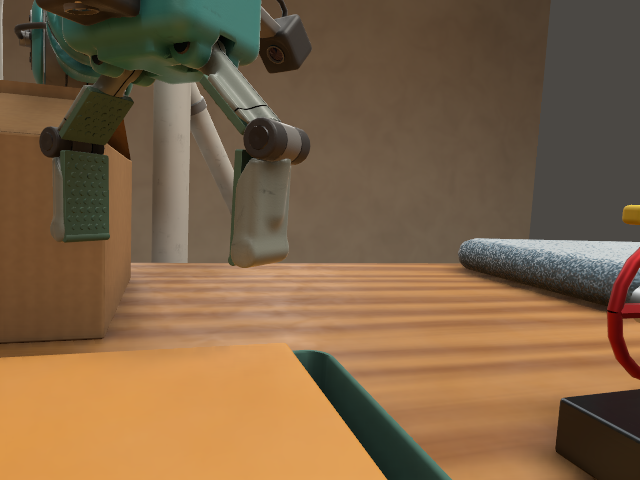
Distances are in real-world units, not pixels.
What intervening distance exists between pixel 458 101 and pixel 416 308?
5824 mm

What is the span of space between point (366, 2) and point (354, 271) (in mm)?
5380

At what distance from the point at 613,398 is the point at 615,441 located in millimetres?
30

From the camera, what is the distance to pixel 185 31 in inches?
6.55

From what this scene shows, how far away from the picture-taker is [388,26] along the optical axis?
533.2cm

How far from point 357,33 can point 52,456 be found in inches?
223.98

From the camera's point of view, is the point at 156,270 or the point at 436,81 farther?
the point at 436,81

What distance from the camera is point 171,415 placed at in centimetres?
12.2

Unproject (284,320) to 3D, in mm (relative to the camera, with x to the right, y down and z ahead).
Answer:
(-29, 65, 367)

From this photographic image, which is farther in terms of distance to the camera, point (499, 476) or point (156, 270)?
point (156, 270)

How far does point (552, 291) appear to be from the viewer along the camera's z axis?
0.539m

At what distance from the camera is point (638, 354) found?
32.4cm

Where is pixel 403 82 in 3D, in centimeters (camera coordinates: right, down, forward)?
(100.3, -189.1, 546.2)

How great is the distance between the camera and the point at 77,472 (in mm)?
95

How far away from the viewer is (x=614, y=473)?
0.162 meters

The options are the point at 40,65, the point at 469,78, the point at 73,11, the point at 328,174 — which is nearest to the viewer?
the point at 73,11

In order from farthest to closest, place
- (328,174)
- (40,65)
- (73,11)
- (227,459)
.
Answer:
1. (328,174)
2. (40,65)
3. (73,11)
4. (227,459)

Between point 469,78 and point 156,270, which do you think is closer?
point 156,270

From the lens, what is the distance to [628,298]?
442 millimetres

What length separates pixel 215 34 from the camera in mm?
176

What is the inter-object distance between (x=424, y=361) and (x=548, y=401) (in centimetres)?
7.4

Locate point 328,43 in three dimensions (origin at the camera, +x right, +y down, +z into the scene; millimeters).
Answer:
(96, -2218, 5135)

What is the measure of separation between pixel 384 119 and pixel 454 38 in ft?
4.533
